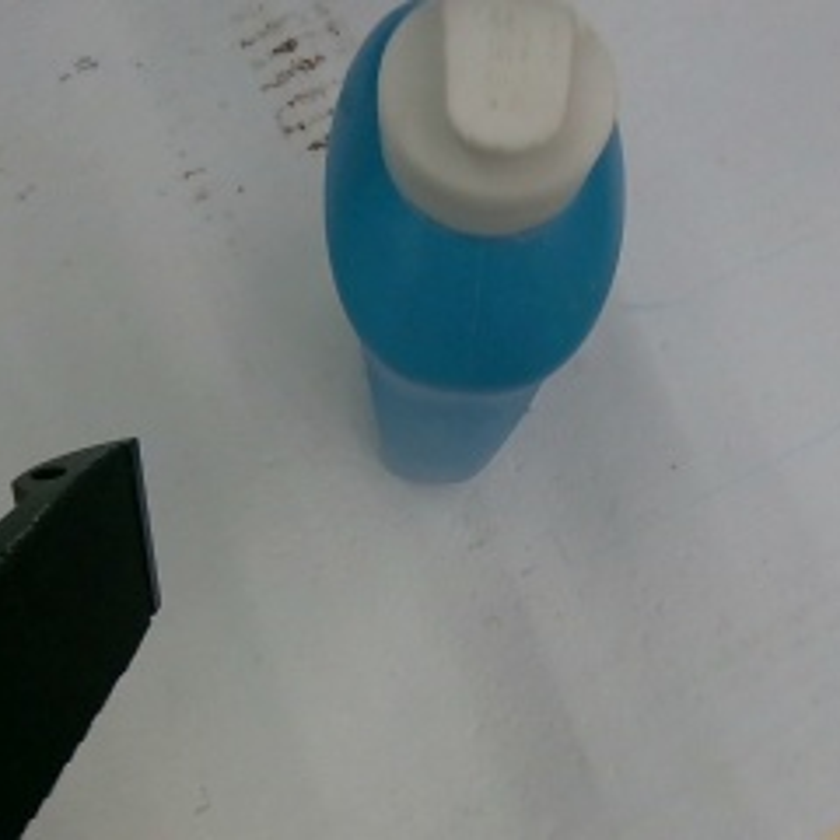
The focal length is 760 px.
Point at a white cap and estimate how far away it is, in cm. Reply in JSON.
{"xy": [495, 68], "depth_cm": 9.1}
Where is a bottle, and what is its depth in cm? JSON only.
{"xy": [474, 152], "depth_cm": 9.1}
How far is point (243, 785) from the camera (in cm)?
26.3
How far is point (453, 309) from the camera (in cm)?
12.0
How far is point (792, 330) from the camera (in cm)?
30.0
